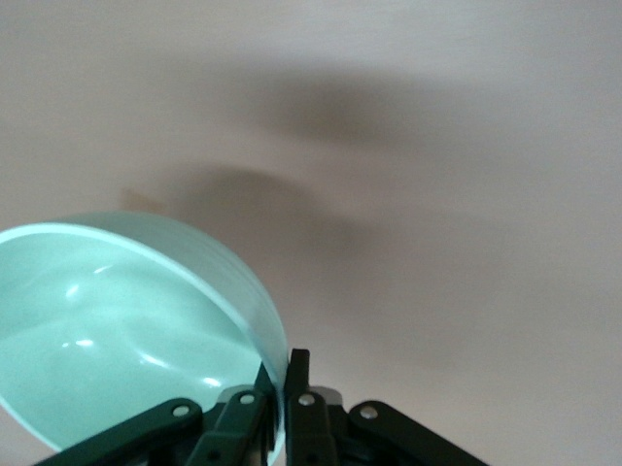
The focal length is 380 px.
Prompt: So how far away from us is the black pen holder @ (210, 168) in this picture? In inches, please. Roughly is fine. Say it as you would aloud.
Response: Black pen holder not visible.

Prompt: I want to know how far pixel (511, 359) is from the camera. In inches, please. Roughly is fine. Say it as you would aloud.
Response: Twelve inches.

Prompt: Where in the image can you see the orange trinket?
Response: Not in view.

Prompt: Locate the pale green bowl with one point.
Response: (118, 331)

